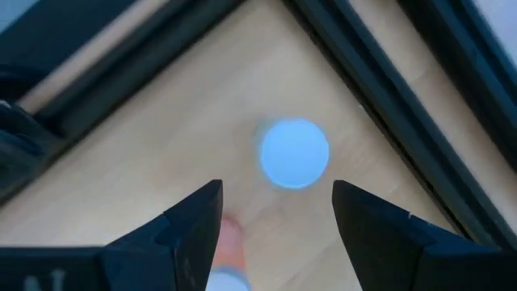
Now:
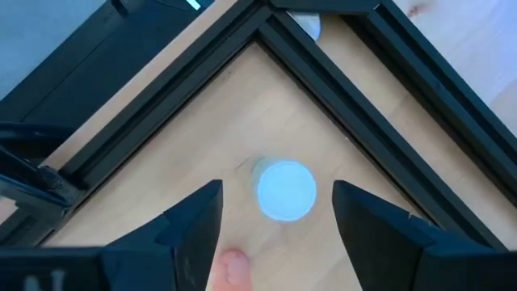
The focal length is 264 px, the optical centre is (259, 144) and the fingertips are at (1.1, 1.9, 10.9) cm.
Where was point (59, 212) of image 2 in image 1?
[33, 161]
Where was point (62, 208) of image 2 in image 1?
[37, 156]
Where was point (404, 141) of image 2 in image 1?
[426, 112]
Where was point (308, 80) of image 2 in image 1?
[325, 31]
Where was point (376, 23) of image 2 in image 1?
out of view
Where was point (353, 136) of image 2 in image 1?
[368, 102]
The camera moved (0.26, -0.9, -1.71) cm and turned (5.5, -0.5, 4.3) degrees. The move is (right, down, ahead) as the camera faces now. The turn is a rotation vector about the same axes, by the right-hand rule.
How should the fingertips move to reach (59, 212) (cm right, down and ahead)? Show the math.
In image 1: (33, 161)
Lens distortion: small
Without the rotation = (33, 161) rotated by (-5.5, 0.5, -4.3) degrees = (37, 203)
Parallax in x = 37 - 59 = -22 px
Pixels from centre = 37 - 259 = -222 px
Depth = (focal length × move right - pixels from centre × move ahead) / parallax = (264 × 0.26 - (-222) × (-1.71)) / (-22) = (68.64 - 379.62) / (-22) = -310.98 / (-22) = 14.1 cm
Right of the camera = (x - centre x) × depth / focal length = (59 - 259) × 14.1 / 264 = -10.7 cm
Down from the camera = (y - centre y) × depth / focal length = (212 - 144) × 14.1 / 264 = 3.6 cm
Offset = (right, down, depth) - fingertips = (-10.7, 3.6, 14.1) - (1.1, 1.9, 10.9) = (-11.8, 1.7, 3.2) cm
Between the fingers? no
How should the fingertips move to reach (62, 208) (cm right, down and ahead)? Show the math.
In image 1: (37, 156)
Lens distortion: small
Without the rotation = (37, 156) rotated by (-5.5, 0.5, -4.3) degrees = (41, 198)
Parallax in x = 41 - 62 = -21 px
Pixels from centre = 41 - 259 = -218 px
Depth = (focal length × move right - pixels from centre × move ahead) / parallax = (264 × 0.26 - (-218) × (-1.71)) / (-21) = (68.64 - 372.78) / (-21) = -304.14 / (-21) = 14.5 cm
Right of the camera ≈ -11.0 cm
Down from the camera ≈ 3.5 cm
Offset = (right, down, depth) - fingertips = (-11.0, 3.5, 14.5) - (1.1, 1.9, 10.9) = (-12.1, 1.6, 3.6) cm
Between the fingers? no
